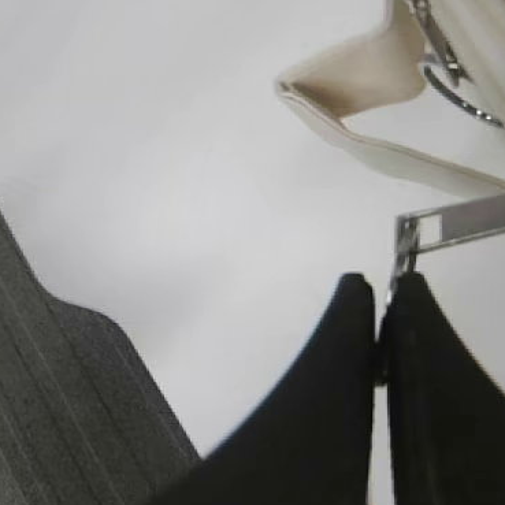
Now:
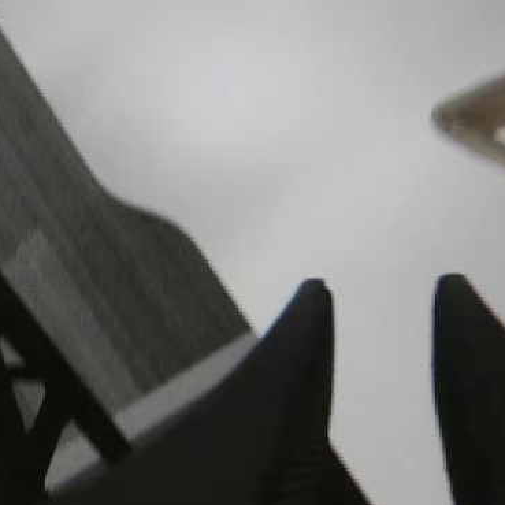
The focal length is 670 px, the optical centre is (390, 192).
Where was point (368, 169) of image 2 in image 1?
[290, 244]
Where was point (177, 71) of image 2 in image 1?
[114, 173]
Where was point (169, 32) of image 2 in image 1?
[109, 138]
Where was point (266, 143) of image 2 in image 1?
[194, 230]
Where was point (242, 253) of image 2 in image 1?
[166, 343]
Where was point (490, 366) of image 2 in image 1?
on the gripper
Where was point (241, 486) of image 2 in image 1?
on the gripper
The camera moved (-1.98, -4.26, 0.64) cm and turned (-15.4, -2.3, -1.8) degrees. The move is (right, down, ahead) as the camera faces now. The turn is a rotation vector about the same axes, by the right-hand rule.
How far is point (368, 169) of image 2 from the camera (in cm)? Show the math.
Same point in image 1: (290, 244)
Lens distortion: small
With the camera's turn undone = (290, 244) rotated by (15.4, 2.3, 1.8) degrees = (317, 60)
Shift in y = 60 - 169 = -109 px
Pixels from centre = 60 - 192 = -132 px
Depth = (focal length * move down - pixels from centre * move ahead) / shift = (670 * (-4.26) - (-132) * 0.64) / (-109) = (-2854.2 - (-84.48)) / (-109) = -2769.72 / (-109) = 25.4 cm
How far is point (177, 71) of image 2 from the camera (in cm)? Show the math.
Same point in image 1: (114, 173)
Lens distortion: small
With the camera's turn undone = (114, 173) rotated by (15.4, 2.3, 1.8) degrees = (137, -20)
Shift in y = -20 - 71 = -91 px
Pixels from centre = -20 - 192 = -212 px
Depth = (focal length * move down - pixels from centre * move ahead) / shift = (670 * (-4.26) - (-212) * 0.64) / (-91) = (-2854.2 - (-135.68)) / (-91) = -2718.52 / (-91) = 29.9 cm
